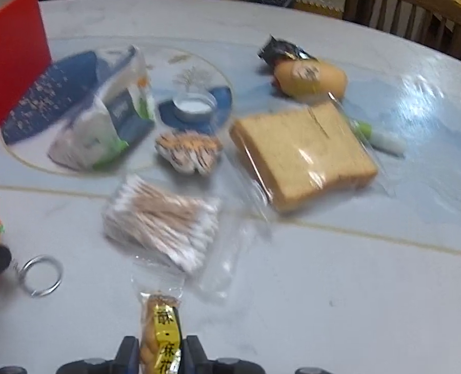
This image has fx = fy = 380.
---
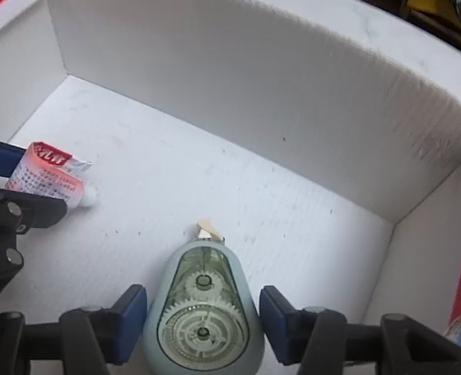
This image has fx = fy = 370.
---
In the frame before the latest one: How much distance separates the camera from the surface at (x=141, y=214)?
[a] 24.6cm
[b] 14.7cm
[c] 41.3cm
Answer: [a]
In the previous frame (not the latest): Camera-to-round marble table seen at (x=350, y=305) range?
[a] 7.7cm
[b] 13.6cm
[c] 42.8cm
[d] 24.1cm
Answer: [d]
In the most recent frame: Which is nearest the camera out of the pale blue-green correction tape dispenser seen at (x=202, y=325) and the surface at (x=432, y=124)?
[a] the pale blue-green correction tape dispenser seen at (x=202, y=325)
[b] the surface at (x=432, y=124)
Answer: [a]
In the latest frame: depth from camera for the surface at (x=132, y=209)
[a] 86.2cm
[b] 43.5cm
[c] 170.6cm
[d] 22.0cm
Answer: [d]
